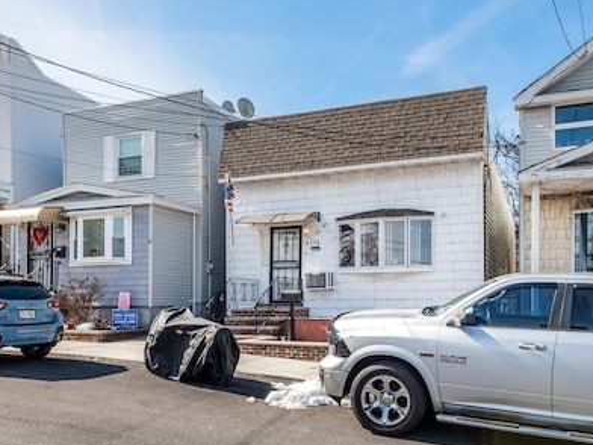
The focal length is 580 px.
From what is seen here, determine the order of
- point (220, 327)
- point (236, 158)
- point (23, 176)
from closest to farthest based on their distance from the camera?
point (220, 327) → point (236, 158) → point (23, 176)

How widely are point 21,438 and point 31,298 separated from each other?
4705 millimetres

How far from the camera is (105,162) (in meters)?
17.8

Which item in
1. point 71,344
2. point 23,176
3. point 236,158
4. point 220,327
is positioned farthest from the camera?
point 23,176

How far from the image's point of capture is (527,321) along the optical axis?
5.71 meters

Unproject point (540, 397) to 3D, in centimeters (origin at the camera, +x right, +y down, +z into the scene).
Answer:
(231, 164, 543)

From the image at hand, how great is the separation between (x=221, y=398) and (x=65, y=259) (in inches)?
424

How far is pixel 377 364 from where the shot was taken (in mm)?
6224

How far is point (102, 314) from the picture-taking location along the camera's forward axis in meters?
15.7

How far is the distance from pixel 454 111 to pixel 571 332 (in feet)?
27.6

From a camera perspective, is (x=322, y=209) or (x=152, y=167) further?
(x=152, y=167)

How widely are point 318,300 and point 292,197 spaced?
105 inches

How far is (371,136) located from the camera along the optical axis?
45.2 ft

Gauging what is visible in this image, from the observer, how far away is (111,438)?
599cm

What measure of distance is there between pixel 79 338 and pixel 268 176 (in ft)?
19.0

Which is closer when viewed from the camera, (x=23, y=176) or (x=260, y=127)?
(x=260, y=127)

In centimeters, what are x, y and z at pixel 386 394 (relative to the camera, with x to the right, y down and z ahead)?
(95, 180, 614)

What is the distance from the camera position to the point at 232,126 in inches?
624

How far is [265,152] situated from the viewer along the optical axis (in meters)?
15.1

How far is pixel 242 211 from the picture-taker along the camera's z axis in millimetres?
15303

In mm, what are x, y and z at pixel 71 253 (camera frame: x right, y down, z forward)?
(-6207, 842, 16420)

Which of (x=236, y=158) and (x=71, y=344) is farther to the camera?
(x=236, y=158)

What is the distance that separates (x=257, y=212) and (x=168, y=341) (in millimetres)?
6449
